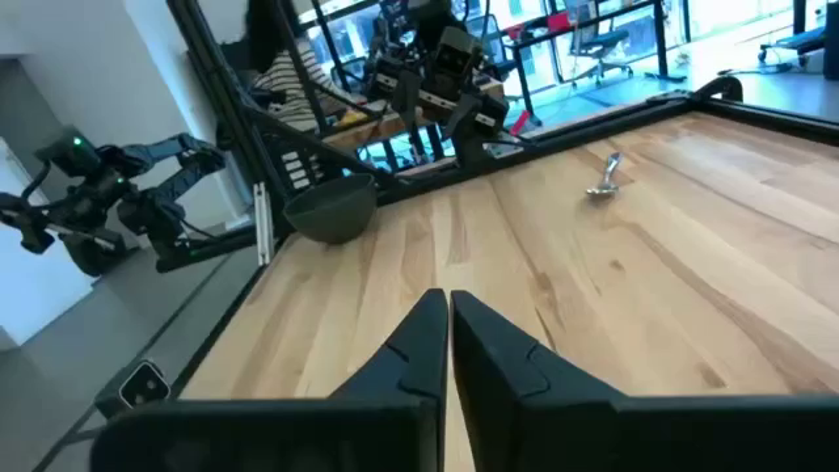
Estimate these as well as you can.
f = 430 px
**Question:** Checking: how far is the silver spoon at pixel x=604, y=190 from the bowl at pixel x=331, y=211?
a) 63.7 cm b) 37.2 cm
**Answer:** b

**Question:** teleop here, will the bowl at pixel x=331, y=211 fit between the pads at 17 cm open?
a) Yes b) No
**Answer:** a

**Question:** Say the depth of the silver spoon at pixel x=604, y=190.
a) 176.2 cm b) 53.7 cm c) 97.3 cm
**Answer:** b

